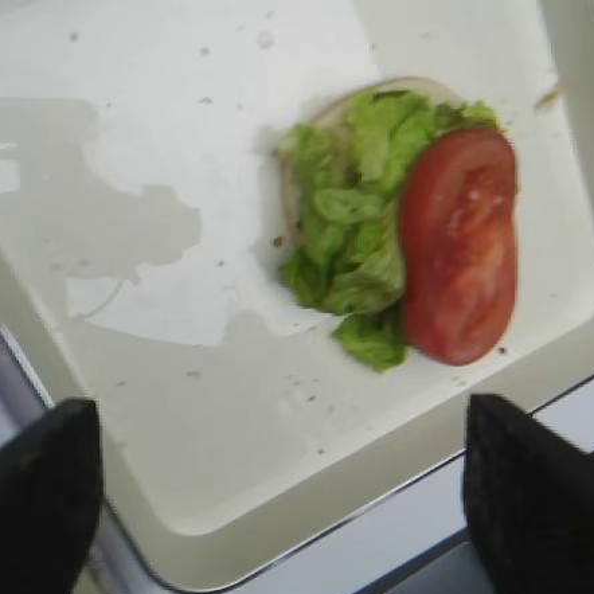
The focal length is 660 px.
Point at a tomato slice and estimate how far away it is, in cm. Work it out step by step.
Location: (458, 242)
Opposite edges: (458, 131), (458, 364)
Size in the image = 364 - 131 = 233 px
Actual size: about 8.7 cm
Depth = focal length * actual size / size in the image = 660 * 8.7 / 233 = 24.6 cm
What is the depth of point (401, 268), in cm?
23.5
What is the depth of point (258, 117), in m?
0.243
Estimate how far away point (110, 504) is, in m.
0.236
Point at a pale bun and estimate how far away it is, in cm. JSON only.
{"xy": [434, 90], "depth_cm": 24.9}
